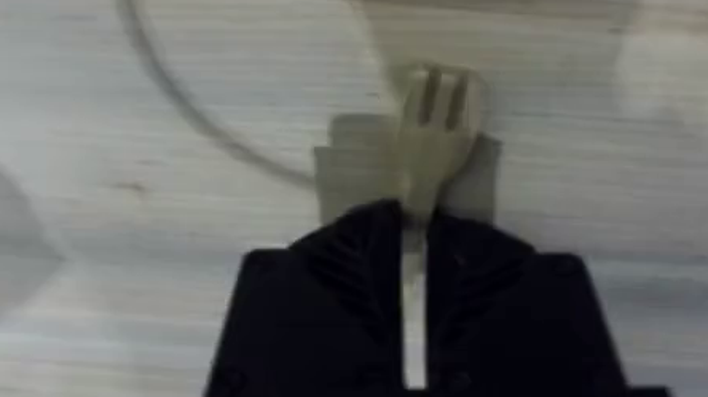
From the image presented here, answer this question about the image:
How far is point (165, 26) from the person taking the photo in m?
0.180

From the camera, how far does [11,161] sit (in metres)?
0.219

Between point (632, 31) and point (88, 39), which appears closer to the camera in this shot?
point (632, 31)

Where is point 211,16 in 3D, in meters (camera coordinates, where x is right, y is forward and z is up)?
(-0.042, 0.176, 0.054)

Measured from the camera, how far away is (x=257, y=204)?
217mm

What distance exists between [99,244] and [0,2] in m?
0.095

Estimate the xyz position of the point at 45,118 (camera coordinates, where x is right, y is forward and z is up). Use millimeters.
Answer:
(-103, 206, 27)

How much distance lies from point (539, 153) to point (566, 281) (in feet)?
0.188

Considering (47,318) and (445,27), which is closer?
(445,27)

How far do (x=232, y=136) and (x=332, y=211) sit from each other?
0.044 meters

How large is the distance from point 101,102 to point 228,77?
0.045 meters

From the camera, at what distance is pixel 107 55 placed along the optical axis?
0.189 meters

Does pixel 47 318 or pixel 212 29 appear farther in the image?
pixel 47 318

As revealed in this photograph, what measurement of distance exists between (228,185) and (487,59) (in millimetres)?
101

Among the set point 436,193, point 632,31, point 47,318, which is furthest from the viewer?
point 47,318

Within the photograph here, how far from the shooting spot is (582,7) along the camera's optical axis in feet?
0.521

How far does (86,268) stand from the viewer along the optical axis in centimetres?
24.7

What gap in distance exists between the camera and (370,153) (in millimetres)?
197

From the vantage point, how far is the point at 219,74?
187 mm

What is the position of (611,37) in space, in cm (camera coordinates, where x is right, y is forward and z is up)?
(7.5, 16.3, 4.7)

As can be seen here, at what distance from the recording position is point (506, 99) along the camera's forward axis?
17.9 centimetres

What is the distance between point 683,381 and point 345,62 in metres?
0.202

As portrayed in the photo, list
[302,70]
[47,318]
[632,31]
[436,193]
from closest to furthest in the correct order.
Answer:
[632,31] < [302,70] < [436,193] < [47,318]
